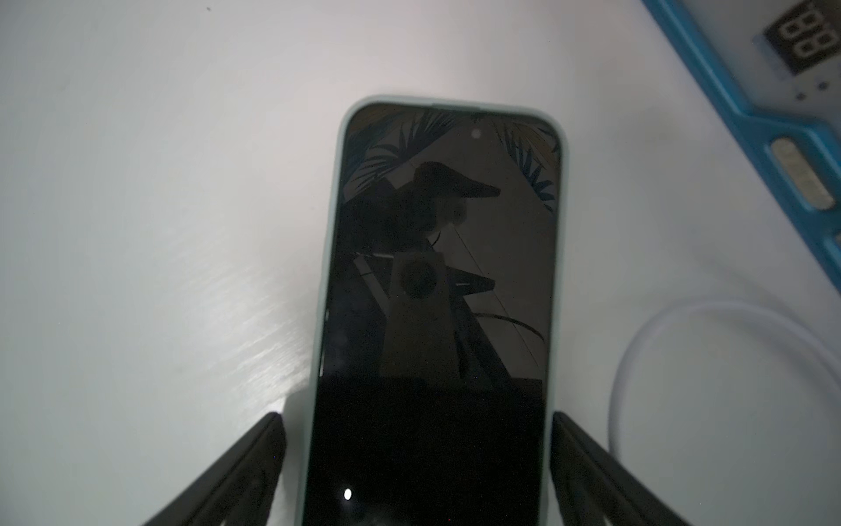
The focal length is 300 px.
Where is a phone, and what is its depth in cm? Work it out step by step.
Position in the image: (427, 431)
Endpoints: (319, 310), (552, 325)
Size in the image = √((552 − 319)² + (325 − 310)²) = 233 px
Real size ≈ 7.4 cm
Depth = focal length × real size / size in the image = 300 × 7.4 / 233 = 9.5 cm
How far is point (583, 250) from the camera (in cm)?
10.4
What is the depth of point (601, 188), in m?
0.105
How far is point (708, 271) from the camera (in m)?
0.103
